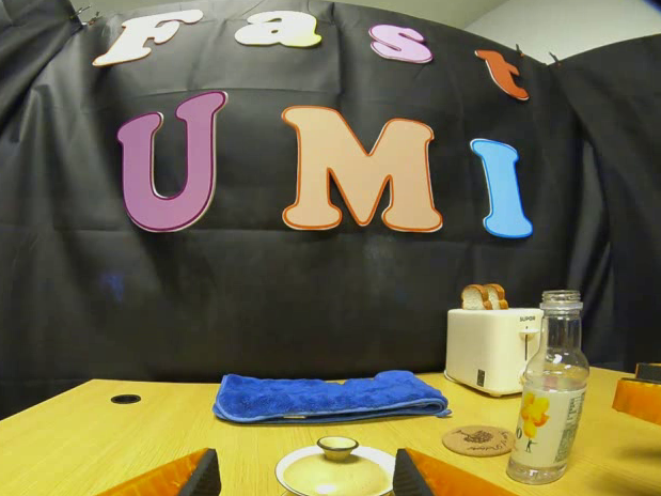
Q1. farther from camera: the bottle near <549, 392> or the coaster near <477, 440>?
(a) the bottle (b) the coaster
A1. (b) the coaster

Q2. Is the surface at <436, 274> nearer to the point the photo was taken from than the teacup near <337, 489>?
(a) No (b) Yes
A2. (a) No

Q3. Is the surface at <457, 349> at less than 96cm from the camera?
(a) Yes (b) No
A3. (a) Yes

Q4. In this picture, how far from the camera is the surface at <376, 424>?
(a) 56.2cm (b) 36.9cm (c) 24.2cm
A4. (b) 36.9cm

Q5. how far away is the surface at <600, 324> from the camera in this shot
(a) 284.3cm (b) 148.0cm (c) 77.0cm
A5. (c) 77.0cm

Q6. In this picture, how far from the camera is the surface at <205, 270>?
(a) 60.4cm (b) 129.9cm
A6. (a) 60.4cm

